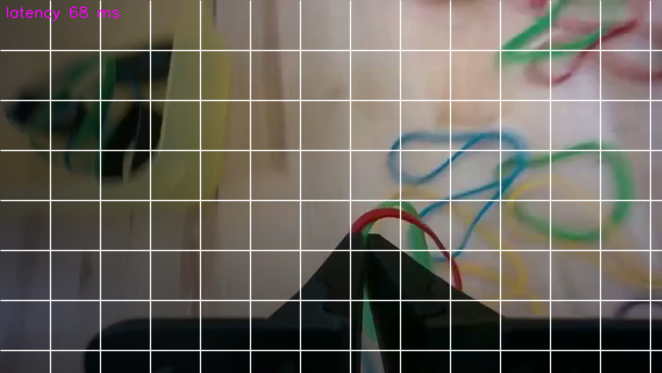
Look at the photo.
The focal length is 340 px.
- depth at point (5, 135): 0.23 m
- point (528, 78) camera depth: 0.19 m
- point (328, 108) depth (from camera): 0.20 m
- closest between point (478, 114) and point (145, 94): Point (478, 114)
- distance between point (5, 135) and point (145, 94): 0.11 m
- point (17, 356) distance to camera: 0.19 m
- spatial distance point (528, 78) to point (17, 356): 0.33 m
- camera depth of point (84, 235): 0.20 m
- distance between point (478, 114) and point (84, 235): 0.25 m
